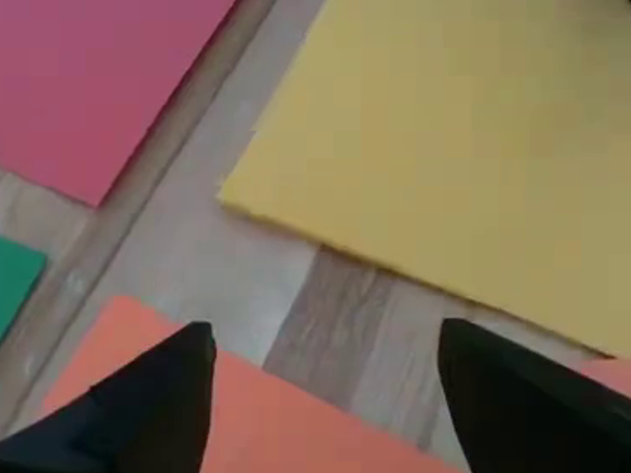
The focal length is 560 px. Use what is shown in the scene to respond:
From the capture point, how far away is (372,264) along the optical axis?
0.213m

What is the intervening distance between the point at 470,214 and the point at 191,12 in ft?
0.518

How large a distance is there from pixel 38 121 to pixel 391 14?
16.6 centimetres

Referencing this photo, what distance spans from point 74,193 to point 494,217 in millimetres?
167

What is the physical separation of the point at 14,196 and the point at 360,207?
0.462 feet

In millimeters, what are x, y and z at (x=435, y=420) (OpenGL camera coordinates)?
(41, -62, -189)

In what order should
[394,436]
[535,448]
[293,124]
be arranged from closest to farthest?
[535,448] < [394,436] < [293,124]

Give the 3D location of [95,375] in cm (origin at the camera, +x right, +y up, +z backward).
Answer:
(-7.8, -4.9, -19.2)

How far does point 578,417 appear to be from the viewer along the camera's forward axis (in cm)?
6.8

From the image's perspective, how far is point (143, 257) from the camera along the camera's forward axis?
21.2 cm

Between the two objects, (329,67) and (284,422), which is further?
(329,67)

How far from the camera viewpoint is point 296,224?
0.219m

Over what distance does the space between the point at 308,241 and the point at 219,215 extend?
3.7cm

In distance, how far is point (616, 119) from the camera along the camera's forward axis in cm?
24.1

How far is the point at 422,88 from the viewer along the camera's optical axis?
0.246 meters

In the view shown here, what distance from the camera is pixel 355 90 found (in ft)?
0.806

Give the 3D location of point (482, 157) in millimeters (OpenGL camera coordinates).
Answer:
(68, 32, -233)

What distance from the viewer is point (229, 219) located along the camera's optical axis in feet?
0.718

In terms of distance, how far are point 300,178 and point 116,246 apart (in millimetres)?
78

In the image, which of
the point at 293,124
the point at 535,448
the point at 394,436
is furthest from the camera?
the point at 293,124

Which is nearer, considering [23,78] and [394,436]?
[394,436]

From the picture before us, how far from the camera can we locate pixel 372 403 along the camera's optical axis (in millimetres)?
191
